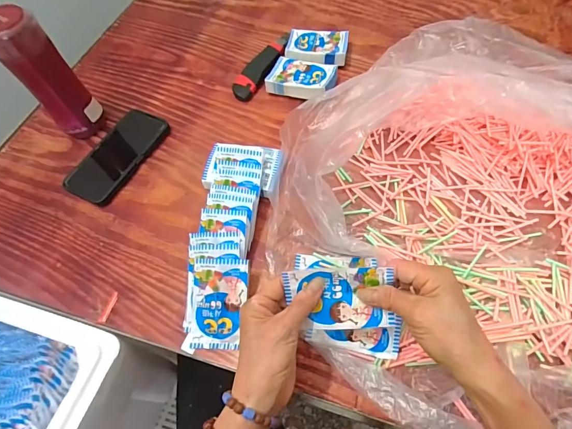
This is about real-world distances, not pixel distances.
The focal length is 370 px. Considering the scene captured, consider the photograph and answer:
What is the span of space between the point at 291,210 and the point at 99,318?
273 mm

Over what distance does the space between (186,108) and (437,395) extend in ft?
1.819

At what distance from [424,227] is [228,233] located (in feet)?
0.831

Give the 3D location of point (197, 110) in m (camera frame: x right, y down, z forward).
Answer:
(-0.145, -0.173, 0.632)

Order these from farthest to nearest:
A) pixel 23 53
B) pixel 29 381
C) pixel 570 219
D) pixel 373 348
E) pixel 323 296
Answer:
pixel 29 381, pixel 23 53, pixel 570 219, pixel 373 348, pixel 323 296

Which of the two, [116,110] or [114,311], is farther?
[116,110]

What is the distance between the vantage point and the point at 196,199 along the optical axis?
0.549 meters

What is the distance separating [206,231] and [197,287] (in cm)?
7.2

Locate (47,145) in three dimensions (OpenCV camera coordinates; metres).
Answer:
(-0.379, -0.111, 0.626)

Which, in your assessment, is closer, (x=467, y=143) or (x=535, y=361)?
(x=535, y=361)

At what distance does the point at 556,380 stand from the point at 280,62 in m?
0.592

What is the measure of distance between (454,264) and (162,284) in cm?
37.1

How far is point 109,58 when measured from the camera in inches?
28.46

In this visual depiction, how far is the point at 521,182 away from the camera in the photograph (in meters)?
0.481

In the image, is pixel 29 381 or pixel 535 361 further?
pixel 29 381

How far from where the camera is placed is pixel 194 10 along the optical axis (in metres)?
0.779

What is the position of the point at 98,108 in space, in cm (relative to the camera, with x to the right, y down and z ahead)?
(-29.7, -17.0, 62.1)

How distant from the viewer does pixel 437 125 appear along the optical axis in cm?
52.4

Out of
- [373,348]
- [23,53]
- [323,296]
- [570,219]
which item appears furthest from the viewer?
[23,53]

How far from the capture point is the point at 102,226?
54.9 centimetres

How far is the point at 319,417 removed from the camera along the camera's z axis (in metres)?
0.936

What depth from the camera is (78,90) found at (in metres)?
0.584

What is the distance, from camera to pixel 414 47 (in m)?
0.546
